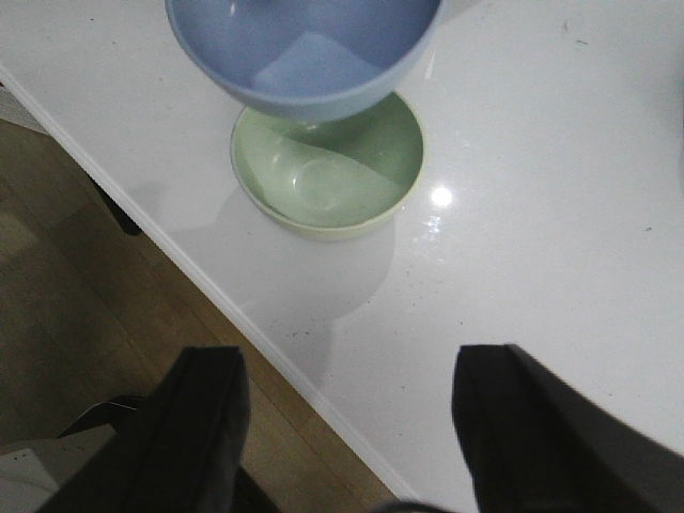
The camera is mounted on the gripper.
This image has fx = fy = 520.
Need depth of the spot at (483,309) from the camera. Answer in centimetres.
around 37.2 cm
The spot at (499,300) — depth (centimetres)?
around 37.5 cm
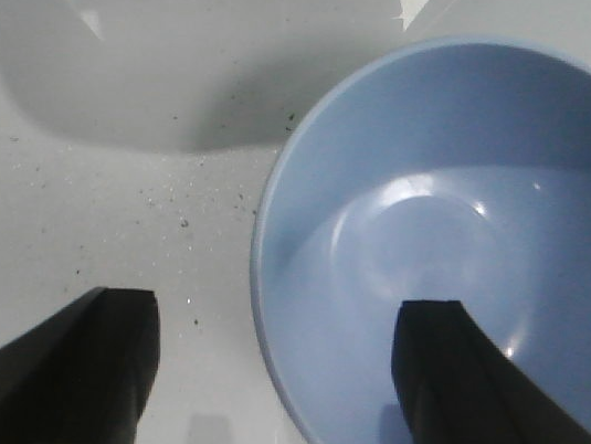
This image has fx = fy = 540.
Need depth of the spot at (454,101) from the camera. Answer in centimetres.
around 18.1 cm
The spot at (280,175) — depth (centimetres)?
around 15.3 cm
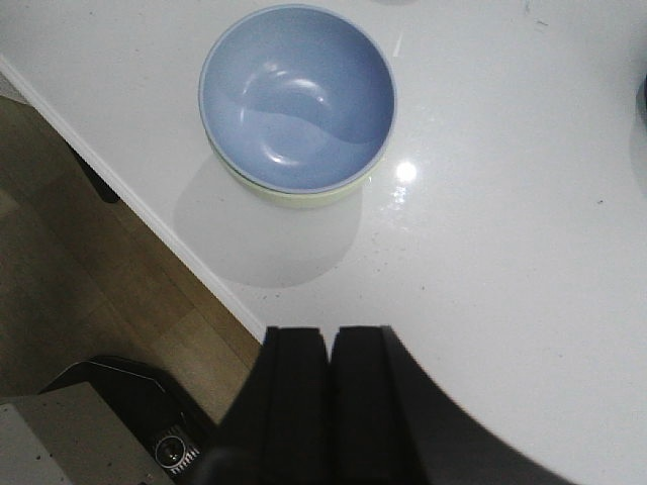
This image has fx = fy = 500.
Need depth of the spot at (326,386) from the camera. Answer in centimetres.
around 9.6 cm
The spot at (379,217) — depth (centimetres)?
around 38.7 cm
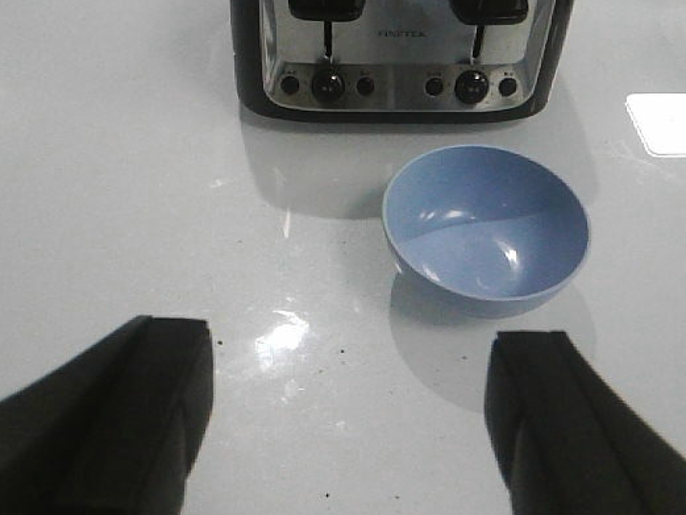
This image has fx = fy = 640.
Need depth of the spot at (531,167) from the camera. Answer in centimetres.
around 44.7 cm
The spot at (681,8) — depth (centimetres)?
around 67.3 cm
